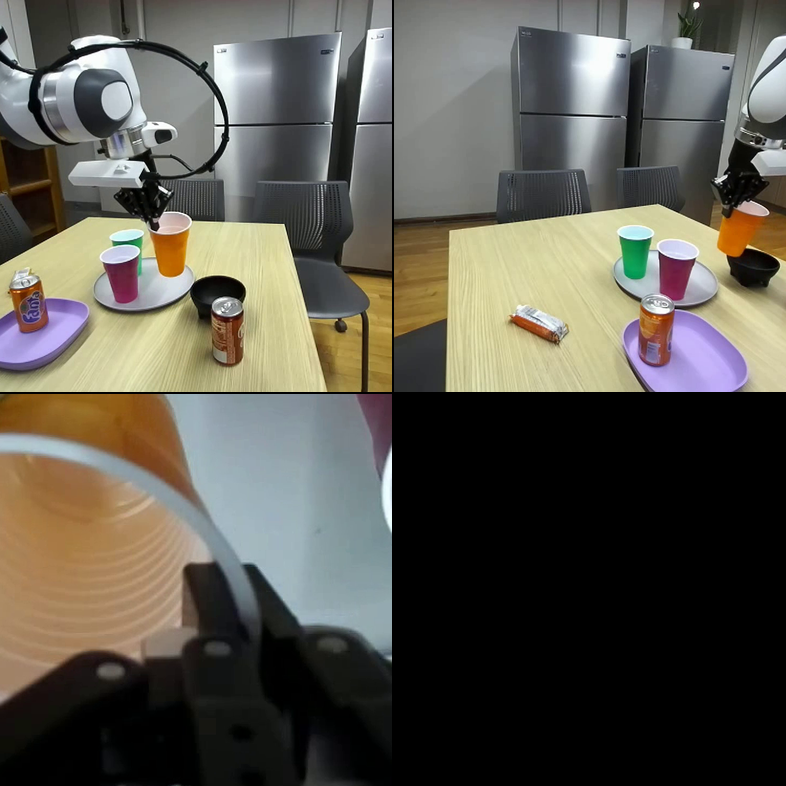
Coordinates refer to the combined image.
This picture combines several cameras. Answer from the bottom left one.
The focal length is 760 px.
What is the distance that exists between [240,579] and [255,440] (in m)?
0.238

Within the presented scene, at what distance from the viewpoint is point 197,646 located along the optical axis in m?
0.126

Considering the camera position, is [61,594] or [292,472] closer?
[61,594]

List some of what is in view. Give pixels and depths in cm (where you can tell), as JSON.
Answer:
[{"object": "grey plate", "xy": [282, 500], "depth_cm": 39.9}, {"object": "orange cup", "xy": [98, 401]}]

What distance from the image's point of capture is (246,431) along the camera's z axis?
0.369m

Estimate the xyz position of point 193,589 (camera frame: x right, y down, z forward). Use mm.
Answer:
(-1, 0, 151)

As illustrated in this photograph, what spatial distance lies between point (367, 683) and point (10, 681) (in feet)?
0.352

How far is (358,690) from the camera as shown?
11.6 centimetres

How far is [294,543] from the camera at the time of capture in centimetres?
41.8

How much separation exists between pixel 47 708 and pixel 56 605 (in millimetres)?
114

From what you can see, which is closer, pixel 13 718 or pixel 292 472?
pixel 13 718

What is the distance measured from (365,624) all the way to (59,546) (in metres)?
0.261

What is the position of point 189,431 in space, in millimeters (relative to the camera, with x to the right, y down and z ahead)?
(-3, -76, 366)

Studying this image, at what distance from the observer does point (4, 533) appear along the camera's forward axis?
0.744ft

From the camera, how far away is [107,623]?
0.216 m

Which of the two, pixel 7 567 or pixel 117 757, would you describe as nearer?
pixel 117 757

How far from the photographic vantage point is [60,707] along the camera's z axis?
0.358ft

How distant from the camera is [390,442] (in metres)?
0.247
